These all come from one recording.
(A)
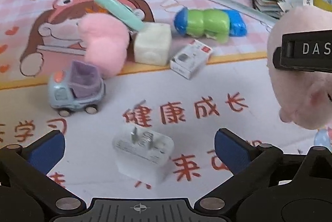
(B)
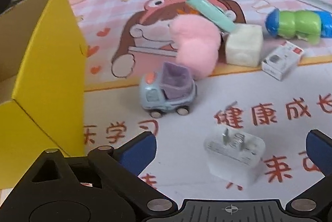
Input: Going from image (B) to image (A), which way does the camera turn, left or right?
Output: right
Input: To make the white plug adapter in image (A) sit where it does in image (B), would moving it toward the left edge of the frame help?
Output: no
